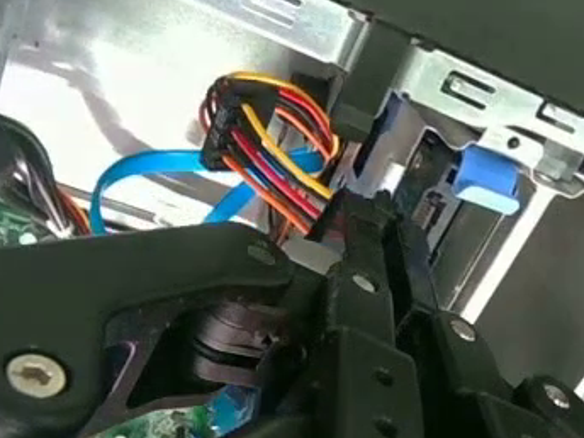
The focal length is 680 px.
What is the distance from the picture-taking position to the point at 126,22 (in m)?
0.301

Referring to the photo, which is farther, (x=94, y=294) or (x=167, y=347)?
(x=167, y=347)

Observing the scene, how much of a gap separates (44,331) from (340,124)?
0.091m

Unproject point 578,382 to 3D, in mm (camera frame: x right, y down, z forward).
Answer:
(86, 49, 195)

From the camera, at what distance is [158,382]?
0.104 meters

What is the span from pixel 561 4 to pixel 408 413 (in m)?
0.099

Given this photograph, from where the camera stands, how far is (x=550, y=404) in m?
0.110

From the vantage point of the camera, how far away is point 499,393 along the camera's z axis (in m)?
0.108

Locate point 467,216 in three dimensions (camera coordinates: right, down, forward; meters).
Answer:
(0.047, -0.001, 0.180)

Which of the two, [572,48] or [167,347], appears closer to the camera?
[167,347]

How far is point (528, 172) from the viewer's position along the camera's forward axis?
0.572 ft

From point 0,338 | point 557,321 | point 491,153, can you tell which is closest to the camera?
point 0,338

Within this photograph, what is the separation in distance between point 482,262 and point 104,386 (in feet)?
0.447

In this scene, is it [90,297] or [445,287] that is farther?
[445,287]

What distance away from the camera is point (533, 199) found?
17.9 centimetres

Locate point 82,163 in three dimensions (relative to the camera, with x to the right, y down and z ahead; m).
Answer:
(-0.099, -0.026, 0.328)

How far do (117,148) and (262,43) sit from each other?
0.084 metres

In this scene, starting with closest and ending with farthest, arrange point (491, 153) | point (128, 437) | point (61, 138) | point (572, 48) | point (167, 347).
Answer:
point (167, 347)
point (572, 48)
point (491, 153)
point (61, 138)
point (128, 437)

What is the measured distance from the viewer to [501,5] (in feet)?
0.460

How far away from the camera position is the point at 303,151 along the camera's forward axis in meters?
0.233

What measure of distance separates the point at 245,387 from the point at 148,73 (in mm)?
228

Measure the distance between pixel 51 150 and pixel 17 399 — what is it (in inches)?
10.91

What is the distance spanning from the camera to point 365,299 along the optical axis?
114mm
